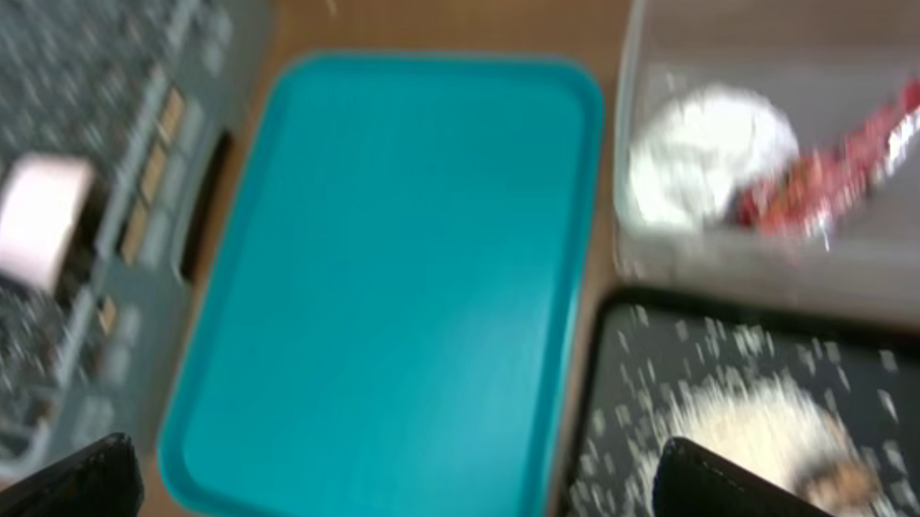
Q1. Which way should the end effector shift to line up with the red wrapper at [791, 204], left or right?
A1. right

Q2. How far do the arm's fingertips sit from the black tray at [869, 378]? (Unit: cm)
A2. about 38.0cm

Q3. How much approach distance remains between the fingertips and the red wrapper at [791, 204]? (Unit: cm)
A3. about 27.4cm

